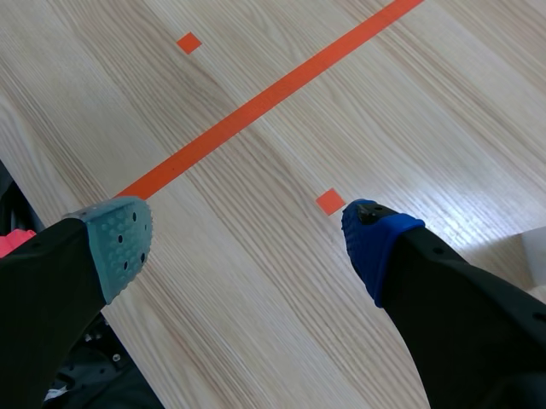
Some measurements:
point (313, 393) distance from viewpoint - 10 inches
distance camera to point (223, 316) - 11 inches
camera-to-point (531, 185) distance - 12 inches
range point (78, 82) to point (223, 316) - 11 inches
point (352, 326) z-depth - 11 inches
